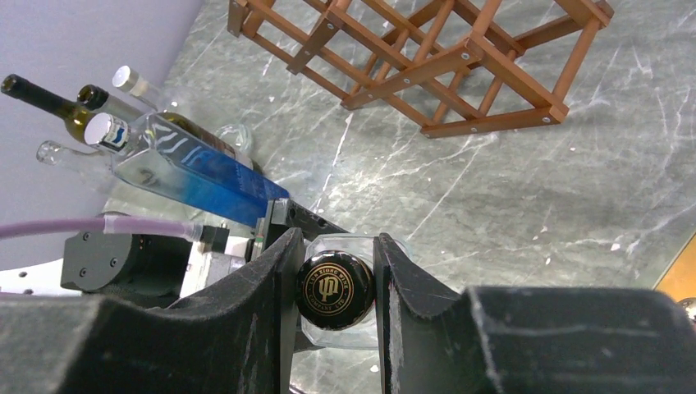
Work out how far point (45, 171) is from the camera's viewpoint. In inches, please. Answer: about 26.7 in
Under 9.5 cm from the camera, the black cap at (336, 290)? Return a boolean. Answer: false
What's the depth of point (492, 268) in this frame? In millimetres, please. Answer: about 460 mm
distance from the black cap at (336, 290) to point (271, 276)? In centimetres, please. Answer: about 3.4 cm
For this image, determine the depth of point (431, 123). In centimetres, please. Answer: about 51.6 cm
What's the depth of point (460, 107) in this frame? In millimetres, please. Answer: about 421 mm
